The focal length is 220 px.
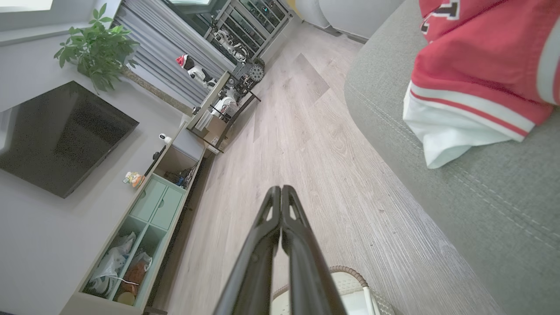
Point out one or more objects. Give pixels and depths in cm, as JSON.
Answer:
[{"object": "plant", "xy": [98, 50], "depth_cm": 249.7}, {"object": "low cabinet", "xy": [144, 232], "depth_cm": 152.5}, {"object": "TV", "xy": [56, 135], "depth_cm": 174.0}]

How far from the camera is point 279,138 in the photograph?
1443mm

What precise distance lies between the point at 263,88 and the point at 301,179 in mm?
2000

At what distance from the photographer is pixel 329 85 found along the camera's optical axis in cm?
132.0

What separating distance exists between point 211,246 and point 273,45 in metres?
3.201

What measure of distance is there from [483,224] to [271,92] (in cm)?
222.3

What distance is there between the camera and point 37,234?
4.428 ft

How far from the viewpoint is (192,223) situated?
1900 mm

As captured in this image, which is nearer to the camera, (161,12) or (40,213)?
(40,213)

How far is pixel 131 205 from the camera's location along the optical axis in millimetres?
1529

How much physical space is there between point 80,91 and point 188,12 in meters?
2.164

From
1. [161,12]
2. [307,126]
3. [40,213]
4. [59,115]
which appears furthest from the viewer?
[161,12]

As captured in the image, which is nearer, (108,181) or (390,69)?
(390,69)

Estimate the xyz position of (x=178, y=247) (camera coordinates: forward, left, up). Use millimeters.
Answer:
(1833, 847, -756)

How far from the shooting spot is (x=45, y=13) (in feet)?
8.114

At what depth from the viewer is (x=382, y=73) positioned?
13.29 inches

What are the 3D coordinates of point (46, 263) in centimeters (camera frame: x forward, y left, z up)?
(130.1, 145.9, -65.6)

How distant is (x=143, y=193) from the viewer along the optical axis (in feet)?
5.501
